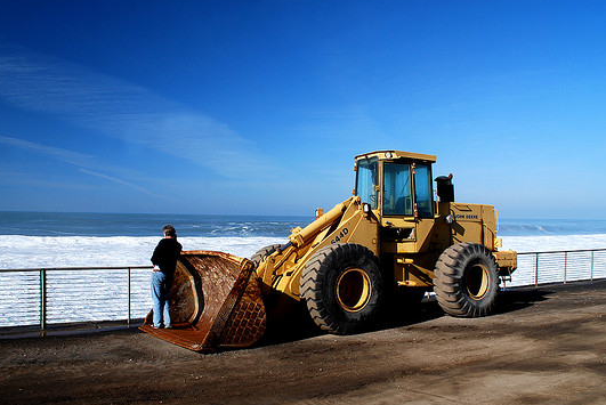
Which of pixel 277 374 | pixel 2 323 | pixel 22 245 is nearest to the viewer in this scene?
pixel 277 374

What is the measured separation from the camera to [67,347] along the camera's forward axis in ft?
24.8

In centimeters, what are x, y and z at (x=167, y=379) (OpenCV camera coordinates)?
(-161, 210, 598)

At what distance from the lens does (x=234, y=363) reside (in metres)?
6.66

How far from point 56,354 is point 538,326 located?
7972 millimetres

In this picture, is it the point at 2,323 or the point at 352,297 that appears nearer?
the point at 352,297

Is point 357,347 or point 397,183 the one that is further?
point 397,183

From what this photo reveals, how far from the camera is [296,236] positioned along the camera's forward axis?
8.56 meters

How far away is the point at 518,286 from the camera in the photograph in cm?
1464

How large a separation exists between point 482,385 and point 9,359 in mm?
6092

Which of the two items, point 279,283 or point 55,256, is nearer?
point 279,283

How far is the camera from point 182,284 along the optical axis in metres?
8.79

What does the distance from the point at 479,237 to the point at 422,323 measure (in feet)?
9.60

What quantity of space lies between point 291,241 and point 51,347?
3.98 metres

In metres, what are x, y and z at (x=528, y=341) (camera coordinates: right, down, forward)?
(3.60, 2.22, 7.84)

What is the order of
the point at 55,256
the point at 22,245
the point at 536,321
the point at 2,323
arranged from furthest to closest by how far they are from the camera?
1. the point at 22,245
2. the point at 55,256
3. the point at 2,323
4. the point at 536,321

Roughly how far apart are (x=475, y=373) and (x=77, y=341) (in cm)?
592

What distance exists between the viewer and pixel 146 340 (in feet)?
26.2

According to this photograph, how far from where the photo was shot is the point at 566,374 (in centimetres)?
601

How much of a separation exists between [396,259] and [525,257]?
19856 millimetres

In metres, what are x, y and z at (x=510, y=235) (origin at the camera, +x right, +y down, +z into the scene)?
(23.72, 3.79, 56.45)

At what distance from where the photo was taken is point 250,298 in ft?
23.8

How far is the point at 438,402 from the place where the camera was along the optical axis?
16.8 feet
